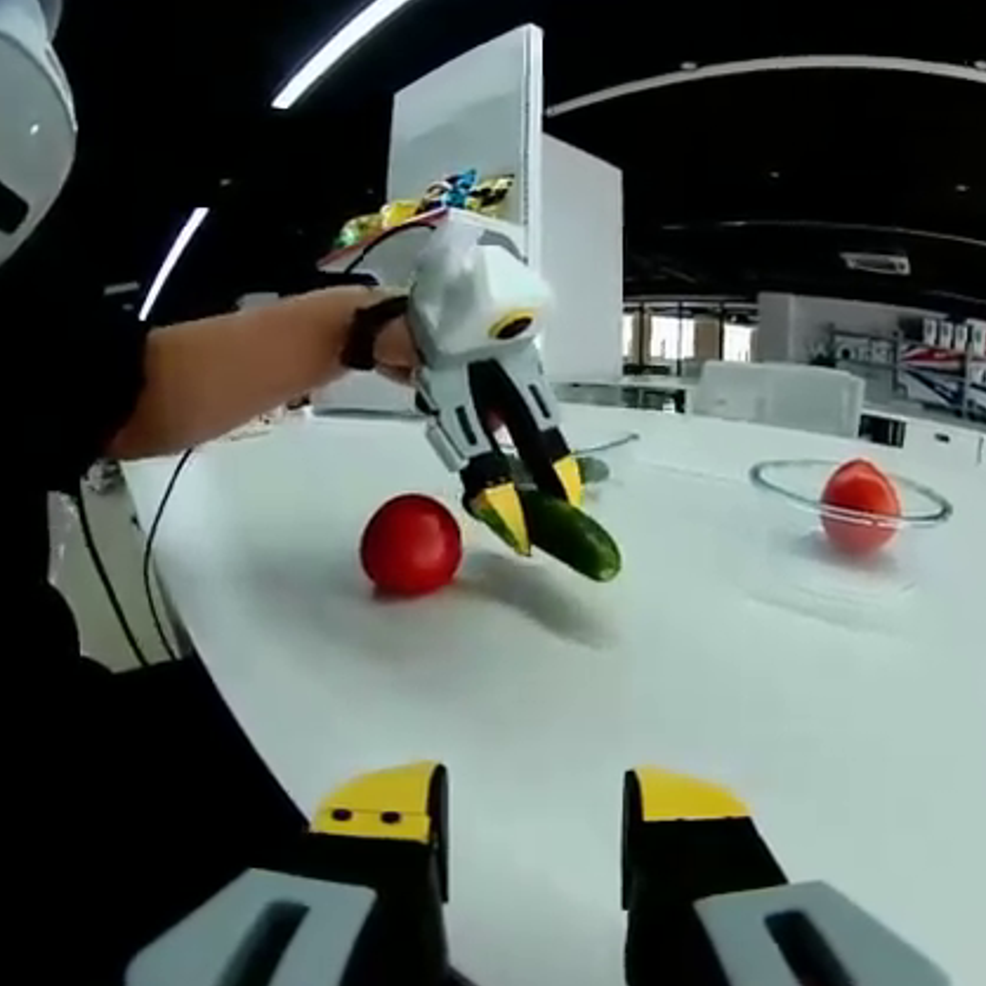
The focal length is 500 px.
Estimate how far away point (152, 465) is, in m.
0.832
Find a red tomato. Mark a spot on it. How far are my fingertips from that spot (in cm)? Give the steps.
Where the fingertips would meet: at (584, 732), depth ≈ 12.8 cm
Red tomato: at (411, 538), depth ≈ 30.7 cm
Ahead = object depth − fingertip depth = 30.7 − 12.8 = 17.9 cm
Right of the fingertips ≈ -9.5 cm
Down from the fingertips ≈ -5.0 cm
Total distance = √(ahead² + right² + down²) = √(17.9² + (-9.5)² + (-5.0)²) = 20.9 cm
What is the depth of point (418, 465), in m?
0.728
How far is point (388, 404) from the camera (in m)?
1.297
